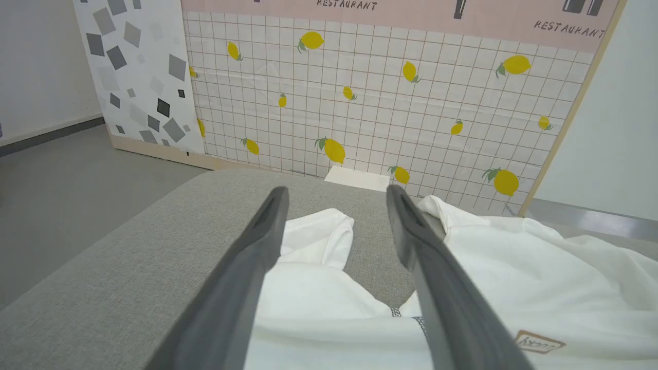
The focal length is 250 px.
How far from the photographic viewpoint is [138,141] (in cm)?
119.4

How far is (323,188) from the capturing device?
417 mm

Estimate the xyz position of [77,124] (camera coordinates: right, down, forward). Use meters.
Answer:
(-1.452, -0.293, 1.419)

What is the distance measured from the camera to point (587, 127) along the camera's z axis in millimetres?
851

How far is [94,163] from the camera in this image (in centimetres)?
115.9

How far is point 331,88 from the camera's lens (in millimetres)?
845

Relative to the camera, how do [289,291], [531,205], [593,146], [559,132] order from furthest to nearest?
[531,205]
[593,146]
[559,132]
[289,291]

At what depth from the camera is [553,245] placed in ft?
0.921

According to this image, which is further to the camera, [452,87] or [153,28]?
[153,28]

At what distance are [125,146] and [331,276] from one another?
4.718 feet

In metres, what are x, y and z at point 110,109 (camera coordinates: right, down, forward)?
(-1.000, -0.302, 1.140)

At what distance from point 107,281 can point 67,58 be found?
1.735 meters

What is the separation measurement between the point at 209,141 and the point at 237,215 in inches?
33.67

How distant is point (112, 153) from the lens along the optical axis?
1.248 m

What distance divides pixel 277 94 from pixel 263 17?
0.238m

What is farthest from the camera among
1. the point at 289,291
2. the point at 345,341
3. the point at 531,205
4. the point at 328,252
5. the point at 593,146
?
the point at 531,205

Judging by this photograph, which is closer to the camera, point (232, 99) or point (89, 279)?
point (89, 279)

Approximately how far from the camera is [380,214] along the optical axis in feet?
1.147

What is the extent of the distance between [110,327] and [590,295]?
435mm

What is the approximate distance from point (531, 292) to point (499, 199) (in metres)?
0.734

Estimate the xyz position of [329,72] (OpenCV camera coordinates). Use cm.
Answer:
(0.9, -33.4, 82.3)

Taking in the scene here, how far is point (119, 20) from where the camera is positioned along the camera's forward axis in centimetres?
92.4

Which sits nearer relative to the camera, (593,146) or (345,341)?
(345,341)
